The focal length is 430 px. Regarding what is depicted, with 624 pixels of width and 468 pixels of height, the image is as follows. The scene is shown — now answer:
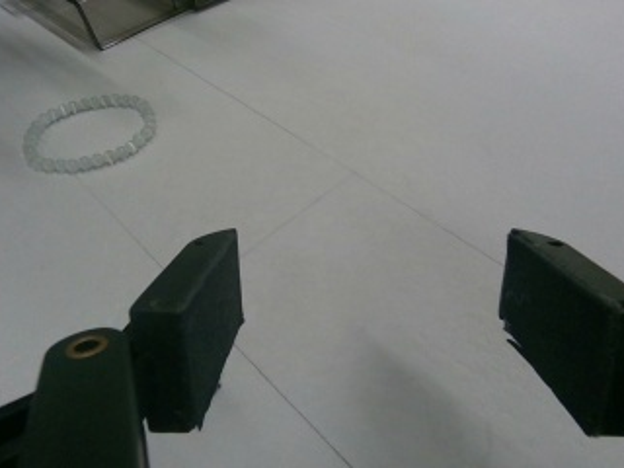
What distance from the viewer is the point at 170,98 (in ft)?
0.805

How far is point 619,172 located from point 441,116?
0.293ft

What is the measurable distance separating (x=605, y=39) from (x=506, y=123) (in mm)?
127

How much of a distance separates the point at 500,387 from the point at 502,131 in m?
0.136

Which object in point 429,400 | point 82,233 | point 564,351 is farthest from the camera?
point 82,233

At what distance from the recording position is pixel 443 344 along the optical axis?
14.4 centimetres

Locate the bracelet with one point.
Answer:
[84,164]

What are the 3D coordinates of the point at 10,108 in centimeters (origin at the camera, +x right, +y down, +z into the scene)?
(-16.9, -7.1, 24.6)

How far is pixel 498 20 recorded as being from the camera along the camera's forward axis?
0.293 meters

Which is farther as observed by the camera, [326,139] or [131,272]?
[326,139]

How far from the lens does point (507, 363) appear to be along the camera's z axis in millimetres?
139

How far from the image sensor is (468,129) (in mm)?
217

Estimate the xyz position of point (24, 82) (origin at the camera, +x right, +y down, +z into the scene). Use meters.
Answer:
(-0.173, -0.091, 0.262)

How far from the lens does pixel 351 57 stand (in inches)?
10.49

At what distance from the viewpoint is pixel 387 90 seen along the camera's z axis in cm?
24.2

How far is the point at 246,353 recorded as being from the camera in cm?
14.6

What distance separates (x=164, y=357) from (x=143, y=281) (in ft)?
0.343

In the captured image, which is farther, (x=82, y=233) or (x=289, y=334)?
(x=82, y=233)
